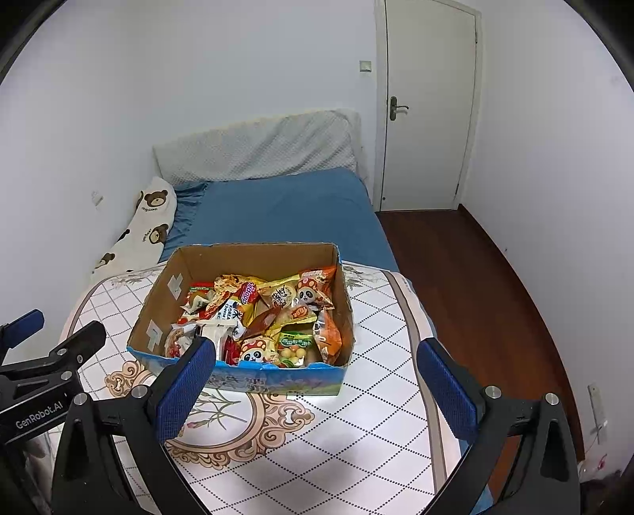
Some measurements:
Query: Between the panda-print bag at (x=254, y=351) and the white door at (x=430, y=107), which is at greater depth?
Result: The white door.
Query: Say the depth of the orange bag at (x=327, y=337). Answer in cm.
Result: Around 36 cm.
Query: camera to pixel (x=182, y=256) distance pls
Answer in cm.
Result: Around 46 cm.
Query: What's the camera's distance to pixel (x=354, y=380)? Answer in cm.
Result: Around 36 cm.
